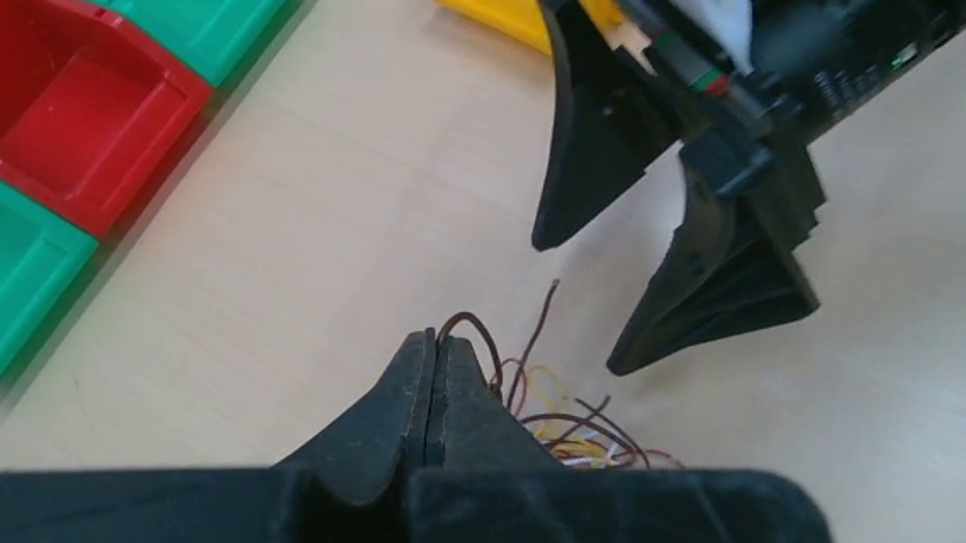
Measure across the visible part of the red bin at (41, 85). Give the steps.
Physical size ≈ 12.2 cm
Opposite edges: (0, 176), (103, 9)
Size in the image = √((103 − 0)² + (176 − 9)²) = 196 px
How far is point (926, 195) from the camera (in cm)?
33.2
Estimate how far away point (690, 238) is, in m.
0.215
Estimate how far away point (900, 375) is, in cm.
30.4
